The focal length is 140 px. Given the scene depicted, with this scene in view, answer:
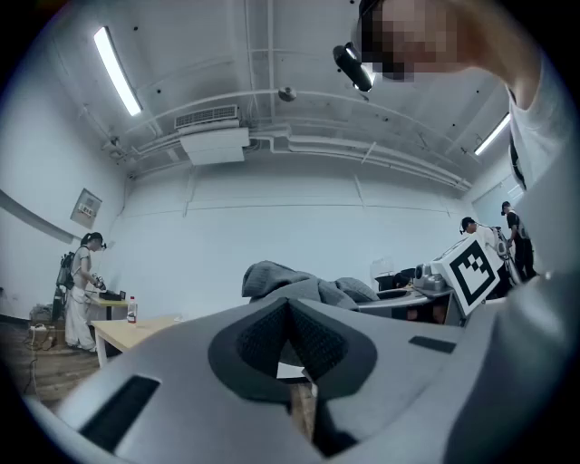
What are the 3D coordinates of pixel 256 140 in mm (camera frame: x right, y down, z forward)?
(-504, -1365, 1790)

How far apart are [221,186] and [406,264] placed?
10.014 ft

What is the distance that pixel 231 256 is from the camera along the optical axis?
5.155ft

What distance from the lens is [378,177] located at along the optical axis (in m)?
2.206

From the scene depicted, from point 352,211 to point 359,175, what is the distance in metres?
0.828

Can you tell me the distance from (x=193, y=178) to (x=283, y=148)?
1.634m

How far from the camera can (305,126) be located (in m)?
1.841

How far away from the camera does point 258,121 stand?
5.363 feet

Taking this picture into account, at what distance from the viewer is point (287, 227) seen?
68.90 inches

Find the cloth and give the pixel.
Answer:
(298, 283)

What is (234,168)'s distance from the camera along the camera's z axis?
6.972ft

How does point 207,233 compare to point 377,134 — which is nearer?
point 207,233

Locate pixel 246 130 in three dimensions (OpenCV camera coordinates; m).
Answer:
(-0.553, -1.283, 1.456)

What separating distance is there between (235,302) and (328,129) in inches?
109.50

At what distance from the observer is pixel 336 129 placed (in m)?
1.766

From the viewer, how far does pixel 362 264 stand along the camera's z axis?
1615mm

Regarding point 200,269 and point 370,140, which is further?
point 370,140

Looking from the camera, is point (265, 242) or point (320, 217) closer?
point (265, 242)
